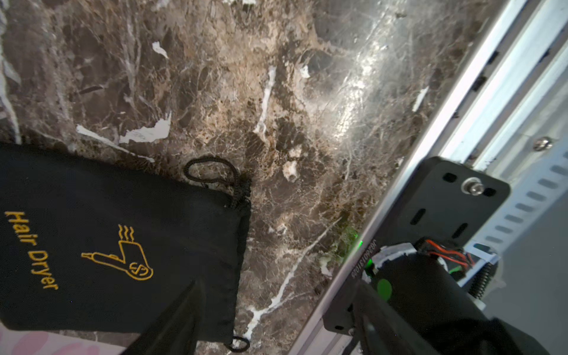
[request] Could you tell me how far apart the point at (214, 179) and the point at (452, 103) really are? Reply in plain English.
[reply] My estimate is 172 millimeters.
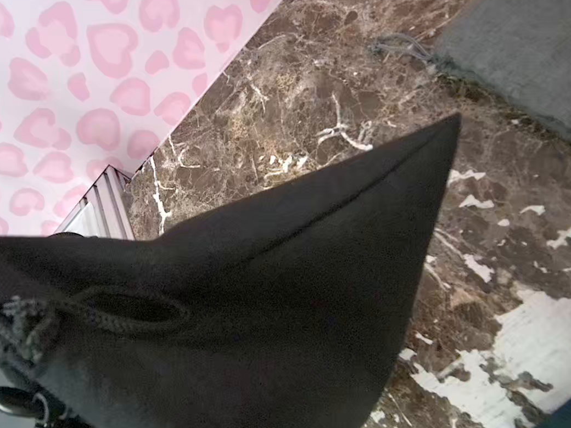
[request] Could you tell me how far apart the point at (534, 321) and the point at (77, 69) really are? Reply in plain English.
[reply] My estimate is 594 millimeters.
